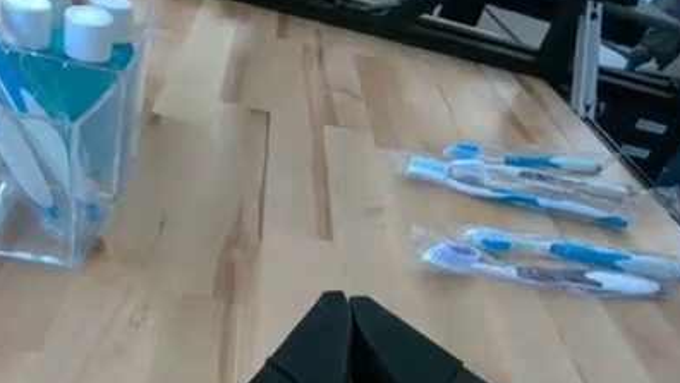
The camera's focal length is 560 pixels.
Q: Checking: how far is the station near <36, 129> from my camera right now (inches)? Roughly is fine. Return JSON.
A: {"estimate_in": 9}
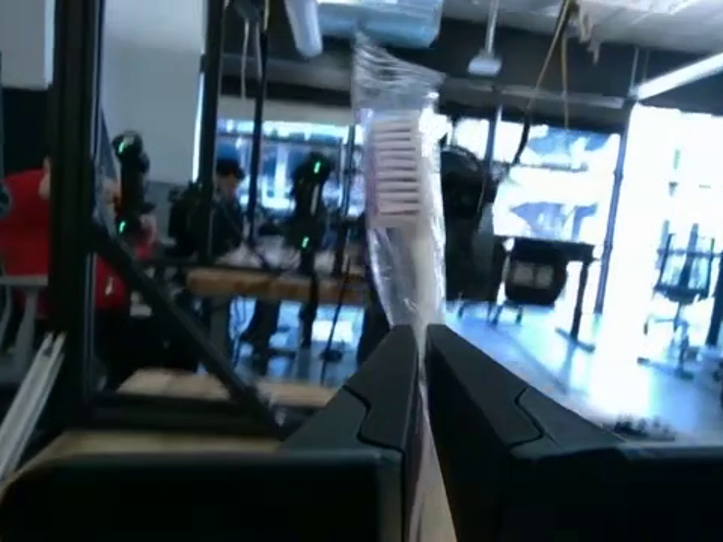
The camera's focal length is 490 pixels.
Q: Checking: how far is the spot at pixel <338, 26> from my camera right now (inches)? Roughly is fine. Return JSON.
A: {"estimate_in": 158}
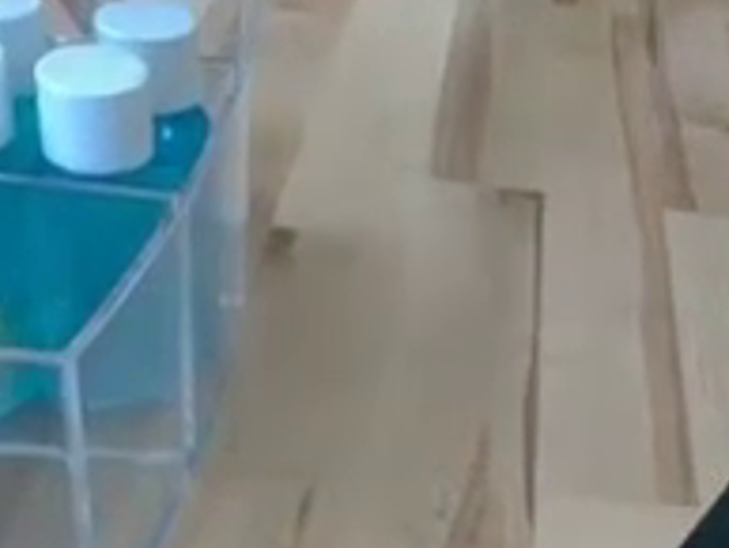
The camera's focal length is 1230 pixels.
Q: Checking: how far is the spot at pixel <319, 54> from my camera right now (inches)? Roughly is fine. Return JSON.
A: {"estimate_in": 21}
